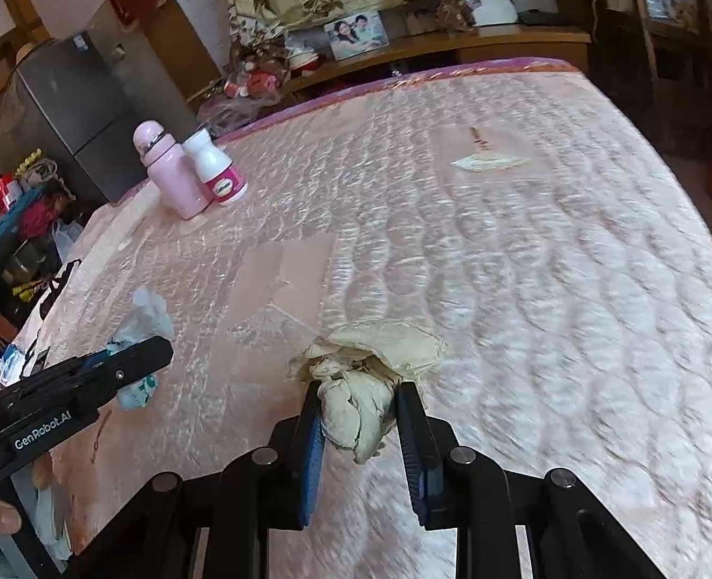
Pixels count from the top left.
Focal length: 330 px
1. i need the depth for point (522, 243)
~20.1 centimeters
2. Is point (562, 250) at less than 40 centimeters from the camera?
yes
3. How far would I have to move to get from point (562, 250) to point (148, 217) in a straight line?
~70.4 centimeters
